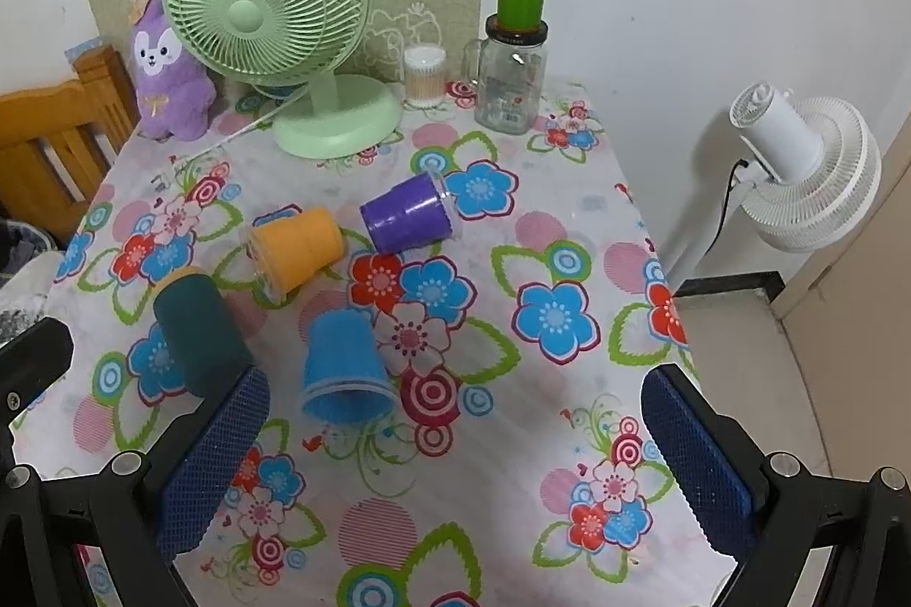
Looking at the orange cup near (289, 248), how wide is it? [m]
Approx. 0.06 metres.
Looking at the purple cup near (411, 215), how wide is it? [m]
Approx. 0.08 metres.
how far is it the blue cup near (346, 383) to the orange cup near (289, 248)
[m]
Approx. 0.15 metres.
Which one's further back, the blue cup near (346, 383) or the purple plush toy near (175, 90)?
The purple plush toy.
